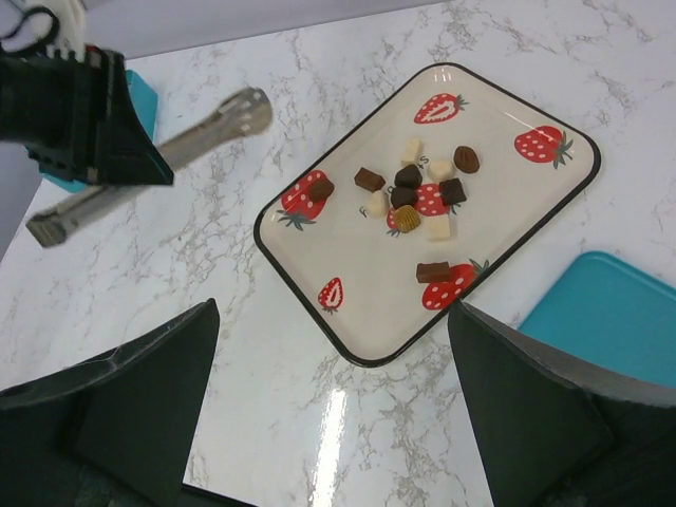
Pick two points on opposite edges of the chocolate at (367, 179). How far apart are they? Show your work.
Physical size ~ 3.6 cm
Edge pixels: (356, 174), (382, 187)
Size in the image = sqrt((382 - 356)**2 + (187 - 174)**2) = 29 px
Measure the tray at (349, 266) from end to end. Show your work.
Physical size ~ 35.3 cm
Edge pixels: (304, 305), (531, 105)
Size in the image = sqrt((531 - 304)**2 + (305 - 105)**2) = 303 px
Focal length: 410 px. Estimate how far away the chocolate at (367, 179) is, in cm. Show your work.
Depth = focal length * physical size / size in the image = 410 * 3.6 / 29 = 50.9 cm
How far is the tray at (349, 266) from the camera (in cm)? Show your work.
Depth = focal length * physical size / size in the image = 410 * 35.3 / 303 = 47.8 cm
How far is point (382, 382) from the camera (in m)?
0.425
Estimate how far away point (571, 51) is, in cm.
50.9
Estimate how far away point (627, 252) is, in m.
0.397
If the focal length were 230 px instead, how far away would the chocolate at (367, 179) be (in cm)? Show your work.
Depth = focal length * physical size / size in the image = 230 * 3.6 / 29 = 28.6 cm
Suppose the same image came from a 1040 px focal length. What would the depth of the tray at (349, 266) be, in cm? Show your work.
Depth = focal length * physical size / size in the image = 1040 * 35.3 / 303 = 121.2 cm
